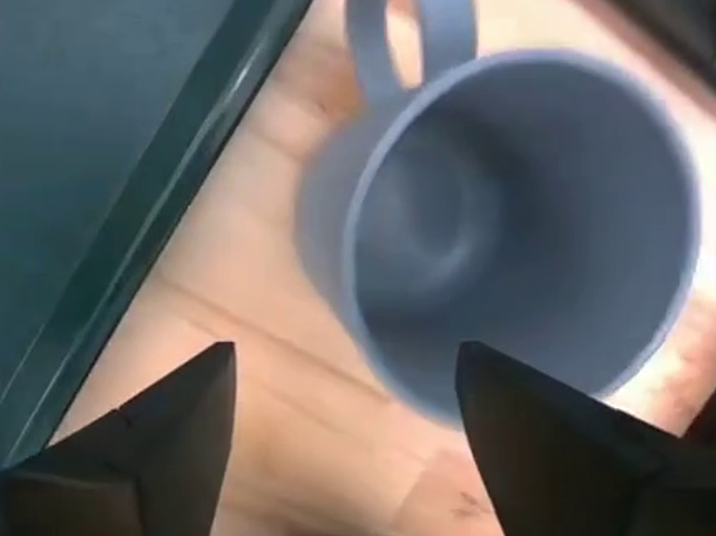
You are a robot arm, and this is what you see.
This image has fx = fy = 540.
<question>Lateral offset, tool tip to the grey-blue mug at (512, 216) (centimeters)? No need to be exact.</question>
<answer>I'd say 7 centimeters right.</answer>
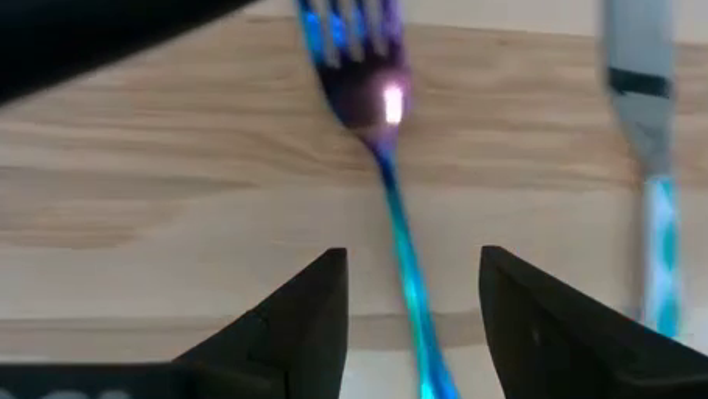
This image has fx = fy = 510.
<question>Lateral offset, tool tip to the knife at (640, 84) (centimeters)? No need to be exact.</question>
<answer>I'd say 7 centimeters right.</answer>
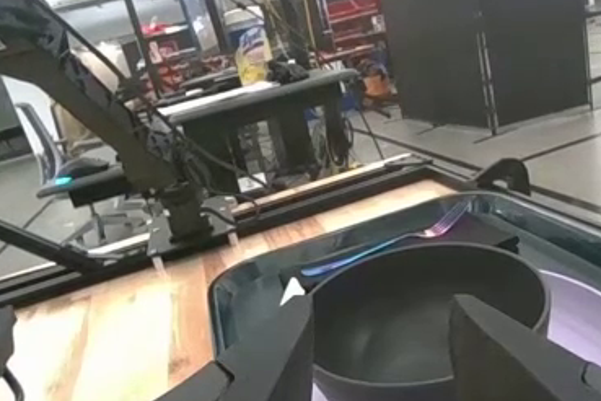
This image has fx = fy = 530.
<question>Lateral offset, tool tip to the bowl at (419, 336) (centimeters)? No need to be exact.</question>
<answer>I'd say 5 centimeters right.</answer>
